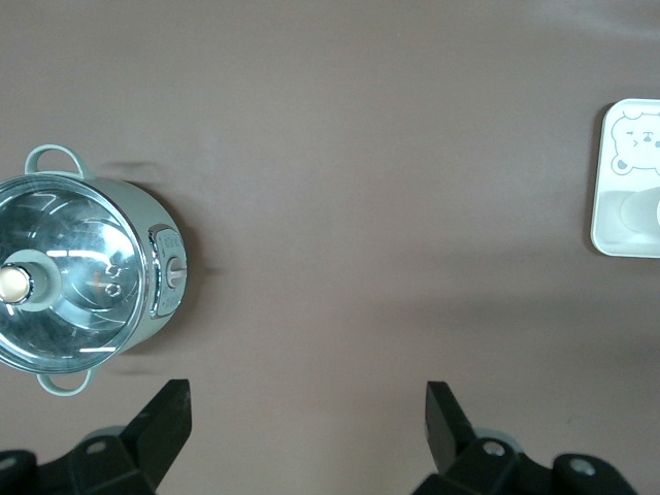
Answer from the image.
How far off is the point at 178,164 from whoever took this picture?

approx. 59.2 centimeters

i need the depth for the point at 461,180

approx. 58.2 centimeters

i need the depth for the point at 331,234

approx. 59.4 centimeters

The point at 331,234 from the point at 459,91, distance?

approx. 27.6 centimeters

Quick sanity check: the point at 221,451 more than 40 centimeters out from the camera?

yes

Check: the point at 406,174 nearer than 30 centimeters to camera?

no

